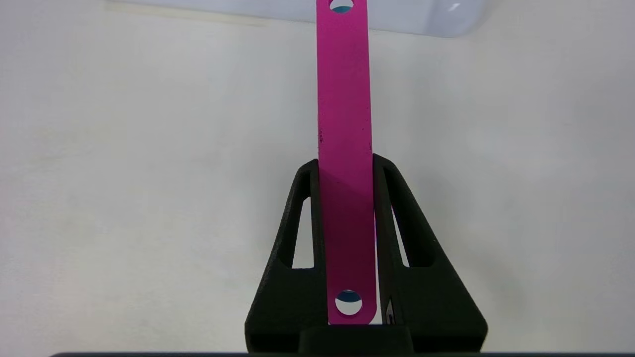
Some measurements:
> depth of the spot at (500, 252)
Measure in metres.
About 0.193 metres.
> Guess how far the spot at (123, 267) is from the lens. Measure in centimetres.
About 19.0 centimetres.
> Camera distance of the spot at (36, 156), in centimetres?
About 19.8 centimetres.
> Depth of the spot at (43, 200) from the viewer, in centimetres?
About 19.4 centimetres.
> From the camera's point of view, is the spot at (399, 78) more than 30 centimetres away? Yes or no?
No.
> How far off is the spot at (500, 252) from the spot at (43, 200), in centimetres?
About 27.8 centimetres.
